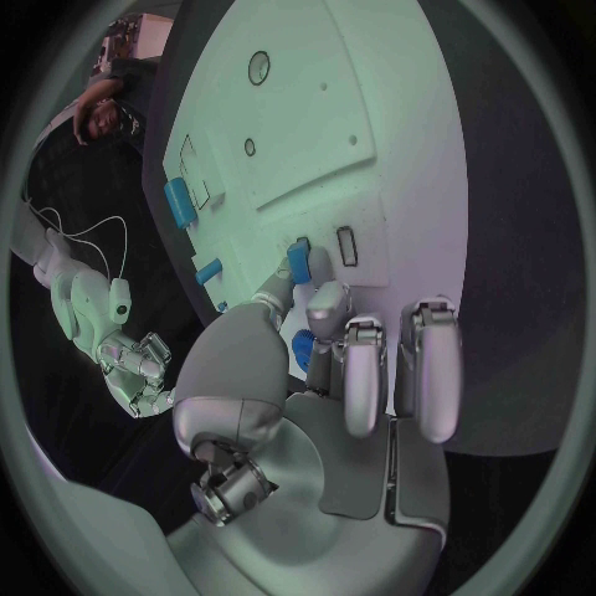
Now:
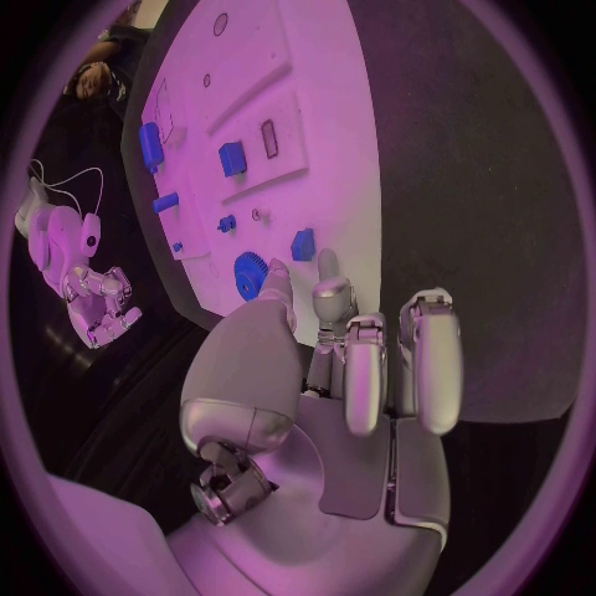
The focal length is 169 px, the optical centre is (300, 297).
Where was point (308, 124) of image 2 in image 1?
[394, 238]
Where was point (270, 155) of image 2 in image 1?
[346, 263]
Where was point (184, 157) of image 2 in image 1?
[224, 222]
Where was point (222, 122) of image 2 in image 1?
[277, 202]
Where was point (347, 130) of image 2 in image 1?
[435, 256]
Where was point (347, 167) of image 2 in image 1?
[429, 289]
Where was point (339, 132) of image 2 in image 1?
[427, 255]
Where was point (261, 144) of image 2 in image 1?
[336, 249]
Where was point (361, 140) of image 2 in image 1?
[448, 268]
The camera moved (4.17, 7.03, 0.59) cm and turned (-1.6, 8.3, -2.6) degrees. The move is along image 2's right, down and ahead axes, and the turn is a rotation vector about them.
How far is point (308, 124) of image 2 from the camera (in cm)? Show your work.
Match in image 1: (394, 238)
Lens distortion: too large to triangulate
Depth by eye ≈ 9.9 cm
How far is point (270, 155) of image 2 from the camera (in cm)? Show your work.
Match in image 1: (346, 263)
Lens distortion: too large to triangulate
Depth by eye ≈ 11.7 cm
